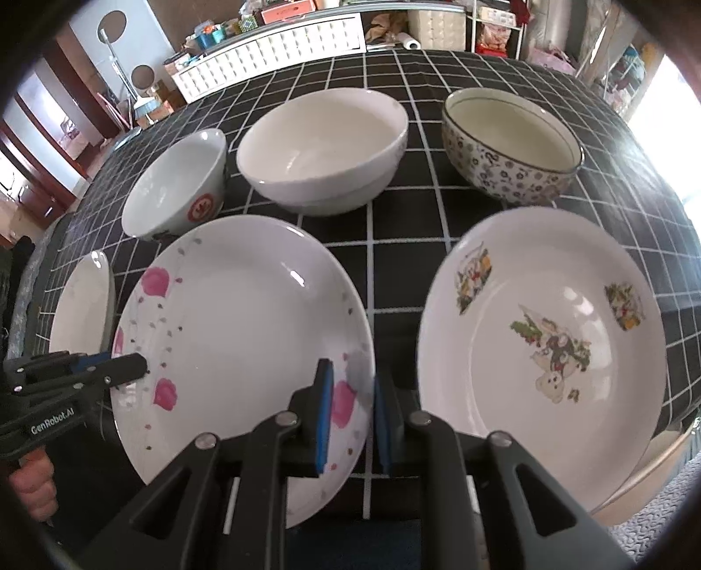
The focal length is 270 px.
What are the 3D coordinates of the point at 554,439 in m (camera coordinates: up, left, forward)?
(-0.081, -0.115, 0.105)

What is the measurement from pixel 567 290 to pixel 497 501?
142 mm

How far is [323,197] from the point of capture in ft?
0.464

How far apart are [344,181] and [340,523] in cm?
18.8

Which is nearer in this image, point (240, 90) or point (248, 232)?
point (248, 232)

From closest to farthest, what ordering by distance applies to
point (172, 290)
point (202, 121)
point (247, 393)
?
point (247, 393) < point (172, 290) < point (202, 121)

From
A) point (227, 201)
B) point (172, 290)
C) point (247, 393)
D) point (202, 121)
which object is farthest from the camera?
point (202, 121)

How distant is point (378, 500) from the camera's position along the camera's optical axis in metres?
0.115

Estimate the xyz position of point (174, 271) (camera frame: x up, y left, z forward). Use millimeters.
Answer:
(19, 127, 162)

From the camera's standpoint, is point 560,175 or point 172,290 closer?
point 560,175

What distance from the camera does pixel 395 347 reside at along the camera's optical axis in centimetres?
14.7

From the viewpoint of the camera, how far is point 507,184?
13.2cm

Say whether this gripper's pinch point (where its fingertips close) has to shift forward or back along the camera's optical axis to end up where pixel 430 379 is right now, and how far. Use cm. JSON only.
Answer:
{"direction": "back", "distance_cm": 2.1}

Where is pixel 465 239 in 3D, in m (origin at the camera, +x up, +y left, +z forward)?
(0.030, -0.057, 0.125)

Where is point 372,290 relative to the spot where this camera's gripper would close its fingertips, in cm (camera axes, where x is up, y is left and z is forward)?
(4.1, -1.1, 3.2)

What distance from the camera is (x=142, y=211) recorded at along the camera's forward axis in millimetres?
179

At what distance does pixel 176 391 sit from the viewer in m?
0.147

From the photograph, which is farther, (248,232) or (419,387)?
(248,232)

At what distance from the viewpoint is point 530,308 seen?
0.133m

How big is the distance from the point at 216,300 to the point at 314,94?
17.0cm

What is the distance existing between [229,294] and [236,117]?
28.2 cm

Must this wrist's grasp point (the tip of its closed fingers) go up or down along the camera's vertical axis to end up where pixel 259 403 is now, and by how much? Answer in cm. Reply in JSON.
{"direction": "down", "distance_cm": 2.3}

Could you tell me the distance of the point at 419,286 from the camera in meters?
0.158

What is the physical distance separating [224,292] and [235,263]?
0.021 meters

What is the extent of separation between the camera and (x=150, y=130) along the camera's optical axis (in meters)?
0.370

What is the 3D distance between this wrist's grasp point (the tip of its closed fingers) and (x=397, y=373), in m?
0.027

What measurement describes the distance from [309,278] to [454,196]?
0.122 m
